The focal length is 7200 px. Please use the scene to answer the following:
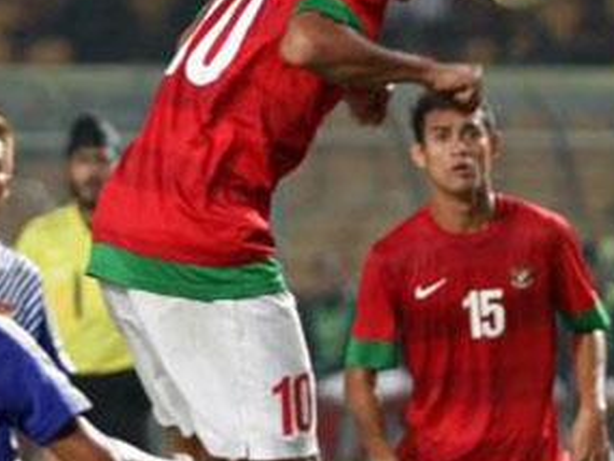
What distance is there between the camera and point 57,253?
31.1 meters

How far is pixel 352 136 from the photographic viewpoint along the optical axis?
46.8 metres

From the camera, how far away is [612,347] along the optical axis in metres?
47.0

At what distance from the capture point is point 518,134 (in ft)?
154

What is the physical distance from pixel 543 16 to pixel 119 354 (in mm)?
36494

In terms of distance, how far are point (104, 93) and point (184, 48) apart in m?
28.3

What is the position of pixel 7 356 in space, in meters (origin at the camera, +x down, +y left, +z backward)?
(0.23, 0.56, -13.36)

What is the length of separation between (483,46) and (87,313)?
3537 cm

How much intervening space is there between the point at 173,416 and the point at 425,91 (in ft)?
6.10

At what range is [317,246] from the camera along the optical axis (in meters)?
47.3

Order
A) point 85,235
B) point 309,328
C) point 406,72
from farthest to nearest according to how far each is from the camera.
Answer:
point 309,328 > point 85,235 > point 406,72

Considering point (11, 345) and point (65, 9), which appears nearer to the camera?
point (11, 345)

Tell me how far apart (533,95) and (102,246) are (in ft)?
95.6

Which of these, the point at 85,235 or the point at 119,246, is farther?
the point at 85,235

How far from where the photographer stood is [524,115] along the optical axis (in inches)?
1847

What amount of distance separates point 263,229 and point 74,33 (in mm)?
49850

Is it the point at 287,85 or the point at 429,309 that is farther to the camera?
the point at 429,309

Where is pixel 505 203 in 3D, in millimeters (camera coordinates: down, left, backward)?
(-78, -571, -20718)

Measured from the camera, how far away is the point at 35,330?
19487 mm

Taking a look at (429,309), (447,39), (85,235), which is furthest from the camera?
(447,39)

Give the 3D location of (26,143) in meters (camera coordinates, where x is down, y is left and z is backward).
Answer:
(-0.56, 1.80, -46.18)

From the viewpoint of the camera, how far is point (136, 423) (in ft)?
101

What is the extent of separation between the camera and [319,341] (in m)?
47.7
